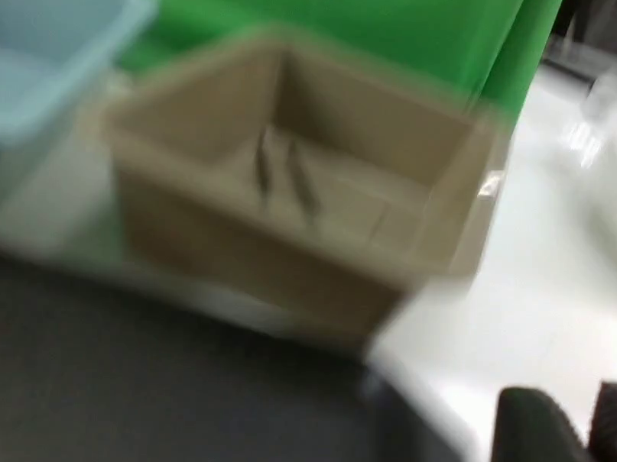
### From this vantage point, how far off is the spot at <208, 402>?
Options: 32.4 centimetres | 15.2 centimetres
32.4 centimetres

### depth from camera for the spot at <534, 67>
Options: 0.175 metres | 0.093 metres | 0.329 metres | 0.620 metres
0.620 metres

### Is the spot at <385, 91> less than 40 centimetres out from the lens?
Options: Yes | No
No

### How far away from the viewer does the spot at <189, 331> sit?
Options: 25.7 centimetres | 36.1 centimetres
36.1 centimetres

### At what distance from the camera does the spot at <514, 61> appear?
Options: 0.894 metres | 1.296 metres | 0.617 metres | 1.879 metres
0.617 metres

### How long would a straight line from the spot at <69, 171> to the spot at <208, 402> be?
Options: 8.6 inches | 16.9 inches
8.6 inches

